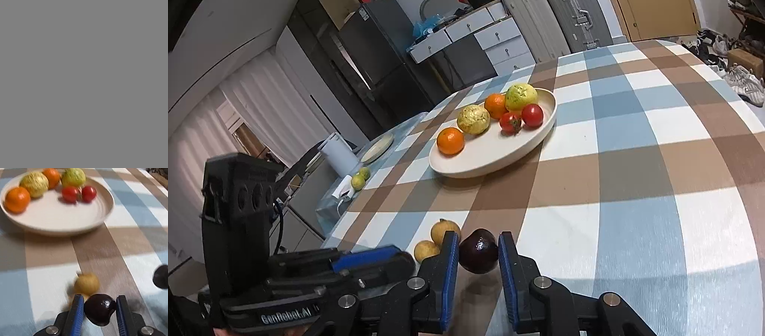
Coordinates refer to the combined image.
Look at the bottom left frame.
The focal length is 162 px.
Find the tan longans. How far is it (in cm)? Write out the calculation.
Position in the image: (86, 283)
Endpoints: (75, 281), (99, 286)
Size in pixels = √((99 − 75)² + (286 − 281)²) = 25 px
Physical size ≈ 2.6 cm
Depth = focal length × physical size ÷ size in pixels = 162 × 2.6 ÷ 25 = 16.8 cm
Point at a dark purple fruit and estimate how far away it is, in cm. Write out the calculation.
Position in the image: (99, 313)
Endpoints: (85, 301), (111, 315)
Size in pixels = √((111 − 85)² + (315 − 301)²) = 30 px
Physical size ≈ 2.3 cm
Depth = focal length × physical size ÷ size in pixels = 162 × 2.3 ÷ 30 = 12.4 cm
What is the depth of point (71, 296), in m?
0.175
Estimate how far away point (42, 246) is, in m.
0.208
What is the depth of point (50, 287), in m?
0.175
